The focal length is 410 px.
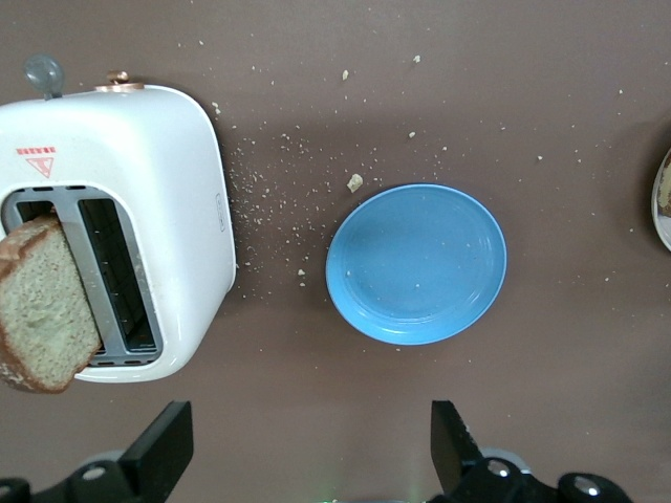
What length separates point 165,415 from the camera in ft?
0.446

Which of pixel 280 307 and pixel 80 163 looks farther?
pixel 280 307

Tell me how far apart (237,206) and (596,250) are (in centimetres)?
40.8

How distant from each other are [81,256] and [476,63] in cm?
37.4

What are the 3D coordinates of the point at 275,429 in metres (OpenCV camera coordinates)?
(-0.092, 0.248, 0.579)

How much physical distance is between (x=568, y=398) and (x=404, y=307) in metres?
0.287

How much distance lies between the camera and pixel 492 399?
0.558 m

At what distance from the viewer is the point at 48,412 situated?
1.845 ft

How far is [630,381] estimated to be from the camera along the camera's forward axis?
54.7 centimetres

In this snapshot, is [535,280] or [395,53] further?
[535,280]

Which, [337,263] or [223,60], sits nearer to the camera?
[223,60]

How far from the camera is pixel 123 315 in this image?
0.331 metres

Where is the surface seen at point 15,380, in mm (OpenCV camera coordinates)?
(-202, 78, 251)

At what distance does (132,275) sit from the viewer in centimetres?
34.7

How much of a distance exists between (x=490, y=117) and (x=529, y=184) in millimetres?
86

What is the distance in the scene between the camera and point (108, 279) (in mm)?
311

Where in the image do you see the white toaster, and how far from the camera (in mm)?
[157,190], 275 mm

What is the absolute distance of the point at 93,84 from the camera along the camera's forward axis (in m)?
0.382
